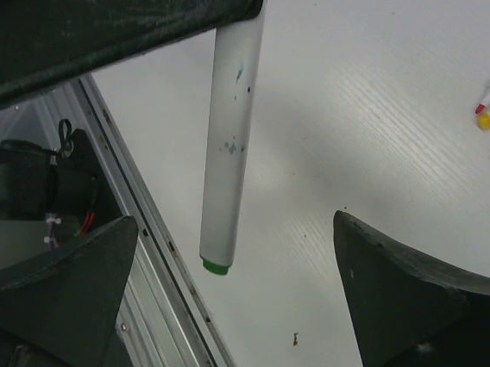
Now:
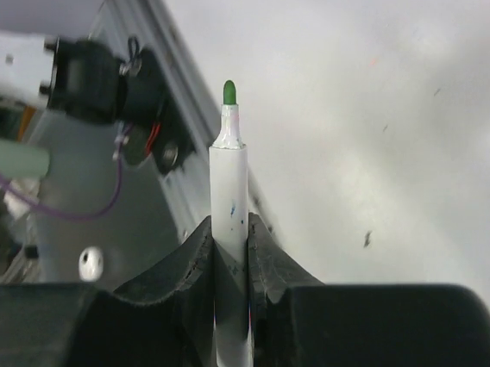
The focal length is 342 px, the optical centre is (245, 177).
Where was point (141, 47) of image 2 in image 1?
[74, 129]
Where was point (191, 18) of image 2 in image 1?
[124, 104]
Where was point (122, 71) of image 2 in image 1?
[52, 160]
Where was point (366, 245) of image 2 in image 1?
[294, 343]
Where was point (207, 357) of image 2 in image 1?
on the gripper
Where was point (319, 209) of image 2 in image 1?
[251, 307]
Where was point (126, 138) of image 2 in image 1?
[57, 217]
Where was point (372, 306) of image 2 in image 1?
on the gripper
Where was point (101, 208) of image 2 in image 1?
hidden
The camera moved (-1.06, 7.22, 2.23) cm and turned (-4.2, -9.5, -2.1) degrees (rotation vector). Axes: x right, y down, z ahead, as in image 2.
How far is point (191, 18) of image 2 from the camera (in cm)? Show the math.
Match in image 1: (124, 104)
Lens distortion: small
With the camera's turn undone = (124, 104) rotated by (4.2, 9.5, 2.1) degrees = (186, 78)
Disparity in y = 78 - 18 = 60 px
Pixels from centre = 78 - 177 = -99 px
Depth = (focal length * move down - pixels from centre * move ahead) / disparity = (342 * 7.22 - (-99) * 2.23) / 60 = (2469.24 - (-220.77)) / 60 = 2690.01 / 60 = 44.8 cm
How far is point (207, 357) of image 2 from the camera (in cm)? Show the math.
Match in image 1: it moves with the camera, so can't triangulate
Estimated depth: about 9.4 cm
